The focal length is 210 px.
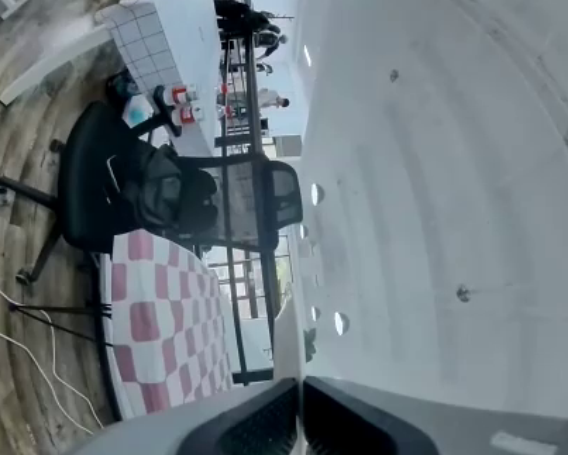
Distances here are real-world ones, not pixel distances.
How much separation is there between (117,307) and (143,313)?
69mm

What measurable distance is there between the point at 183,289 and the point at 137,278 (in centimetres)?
20.9

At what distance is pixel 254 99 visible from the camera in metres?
1.60

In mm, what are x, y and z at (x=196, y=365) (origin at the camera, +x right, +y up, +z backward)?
(-291, -434, -564)

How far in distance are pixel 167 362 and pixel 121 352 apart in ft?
0.36

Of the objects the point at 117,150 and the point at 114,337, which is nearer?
the point at 114,337

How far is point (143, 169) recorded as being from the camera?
2.502 ft

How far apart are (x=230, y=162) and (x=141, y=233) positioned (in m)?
0.77

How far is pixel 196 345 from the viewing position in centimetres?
60.9

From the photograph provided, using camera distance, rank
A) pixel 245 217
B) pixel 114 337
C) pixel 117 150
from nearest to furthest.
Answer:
1. pixel 114 337
2. pixel 117 150
3. pixel 245 217

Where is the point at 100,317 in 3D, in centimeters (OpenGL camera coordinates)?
(-108.2, -46.4, -94.3)

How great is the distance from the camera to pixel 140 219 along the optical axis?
0.75 meters

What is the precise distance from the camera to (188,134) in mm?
984

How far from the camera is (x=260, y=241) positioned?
106.2cm

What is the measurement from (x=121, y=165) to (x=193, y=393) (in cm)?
87.1

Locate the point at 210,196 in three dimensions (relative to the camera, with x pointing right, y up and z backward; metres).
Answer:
(-0.364, 0.163, -1.060)

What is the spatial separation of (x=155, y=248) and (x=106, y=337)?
3.259 ft

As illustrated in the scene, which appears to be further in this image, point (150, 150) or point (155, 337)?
point (150, 150)

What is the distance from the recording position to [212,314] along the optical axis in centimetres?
83.9

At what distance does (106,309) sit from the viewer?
0.95 metres

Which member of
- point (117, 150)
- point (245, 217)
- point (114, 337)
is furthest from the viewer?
point (245, 217)

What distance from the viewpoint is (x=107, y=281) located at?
1041 mm

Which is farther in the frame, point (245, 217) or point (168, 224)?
point (245, 217)
